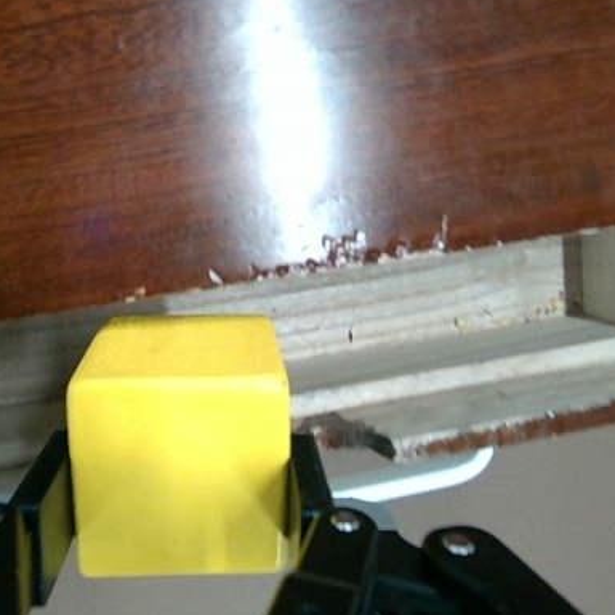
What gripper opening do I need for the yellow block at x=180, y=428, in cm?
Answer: about 5.0 centimetres
